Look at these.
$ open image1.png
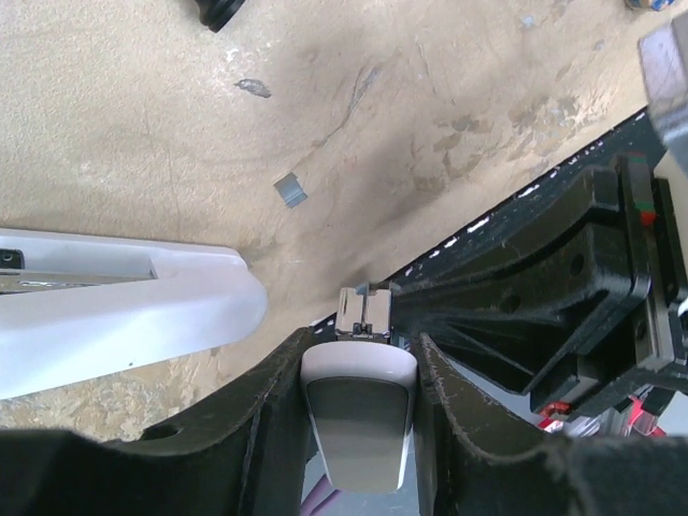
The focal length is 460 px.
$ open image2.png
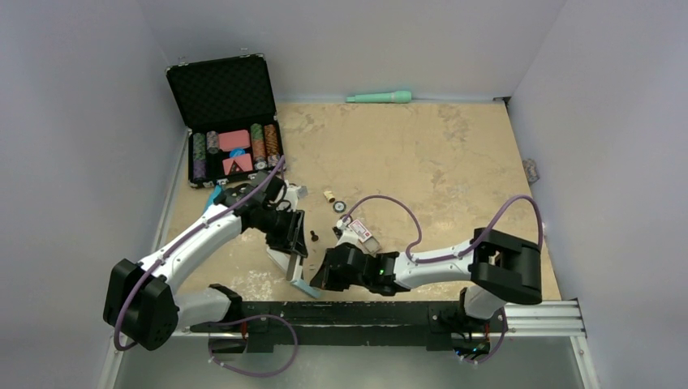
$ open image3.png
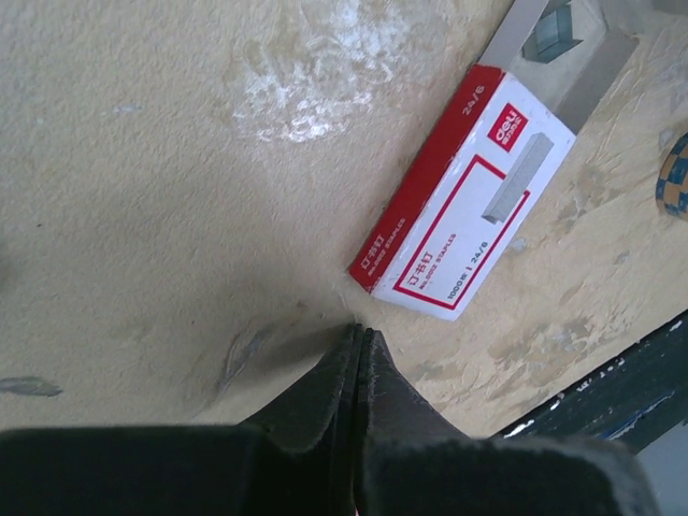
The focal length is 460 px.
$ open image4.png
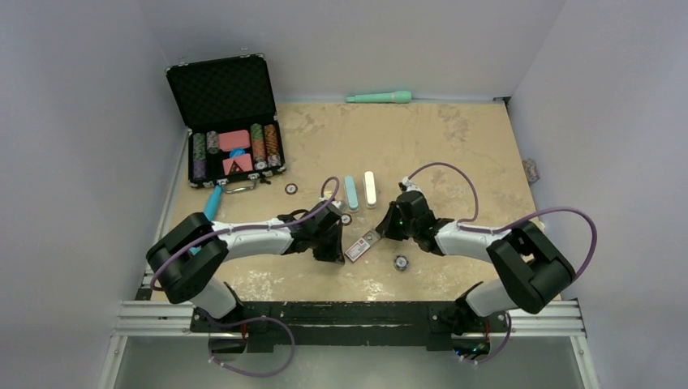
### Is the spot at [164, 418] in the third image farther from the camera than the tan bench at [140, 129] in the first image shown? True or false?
False.

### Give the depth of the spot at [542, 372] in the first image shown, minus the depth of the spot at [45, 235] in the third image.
0.079 m.

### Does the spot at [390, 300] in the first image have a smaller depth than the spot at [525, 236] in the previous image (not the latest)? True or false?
True.

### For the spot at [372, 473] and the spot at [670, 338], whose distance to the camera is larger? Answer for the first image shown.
The spot at [372, 473].

